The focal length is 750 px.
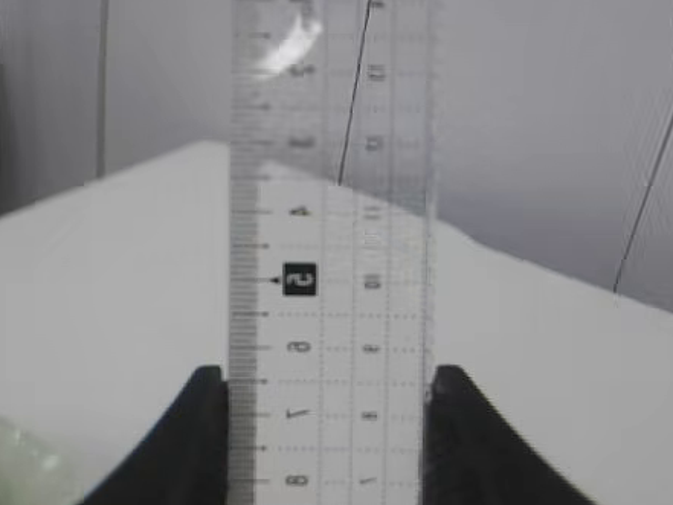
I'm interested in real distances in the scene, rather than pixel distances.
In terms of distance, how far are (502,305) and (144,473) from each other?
2.464 ft

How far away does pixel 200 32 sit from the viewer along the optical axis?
1.09 metres

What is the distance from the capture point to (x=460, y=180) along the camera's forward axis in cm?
100.9

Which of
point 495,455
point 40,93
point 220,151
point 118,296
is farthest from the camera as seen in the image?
point 40,93

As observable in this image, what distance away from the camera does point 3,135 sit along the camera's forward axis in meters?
1.56

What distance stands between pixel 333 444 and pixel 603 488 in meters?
0.54

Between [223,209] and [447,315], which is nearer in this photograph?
[447,315]

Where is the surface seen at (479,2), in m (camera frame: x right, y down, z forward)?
(0.174, -0.303, 0.903)

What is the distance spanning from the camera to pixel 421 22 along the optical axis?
111mm

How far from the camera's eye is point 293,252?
11.1 cm

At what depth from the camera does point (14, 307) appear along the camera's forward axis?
0.70 metres

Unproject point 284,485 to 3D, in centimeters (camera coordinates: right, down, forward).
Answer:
(-0.8, 3.5, 11.4)

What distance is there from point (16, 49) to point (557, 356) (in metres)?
1.18

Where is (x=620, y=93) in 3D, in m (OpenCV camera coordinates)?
(0.329, -0.184, 0.870)

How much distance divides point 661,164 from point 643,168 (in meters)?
0.02

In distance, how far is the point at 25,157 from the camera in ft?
5.03

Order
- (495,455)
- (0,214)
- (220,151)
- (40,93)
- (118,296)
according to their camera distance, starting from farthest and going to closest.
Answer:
1. (0,214)
2. (40,93)
3. (220,151)
4. (118,296)
5. (495,455)

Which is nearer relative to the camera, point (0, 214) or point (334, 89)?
point (334, 89)

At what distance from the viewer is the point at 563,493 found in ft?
0.27

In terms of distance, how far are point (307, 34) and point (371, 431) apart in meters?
0.06

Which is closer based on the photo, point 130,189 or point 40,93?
point 130,189

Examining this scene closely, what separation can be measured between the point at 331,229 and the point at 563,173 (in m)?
0.88

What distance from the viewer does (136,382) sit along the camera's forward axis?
2.048 ft
